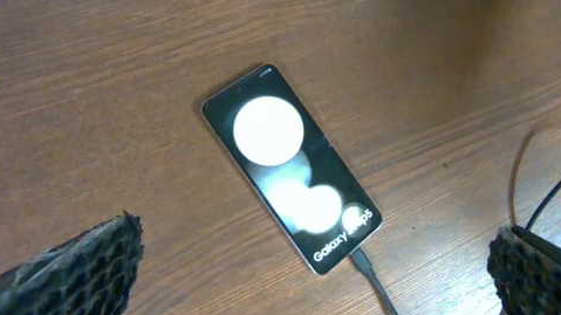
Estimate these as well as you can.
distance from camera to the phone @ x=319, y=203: 30.9 cm.
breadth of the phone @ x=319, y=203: 7.0 cm.
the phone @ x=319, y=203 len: 16.6 cm.
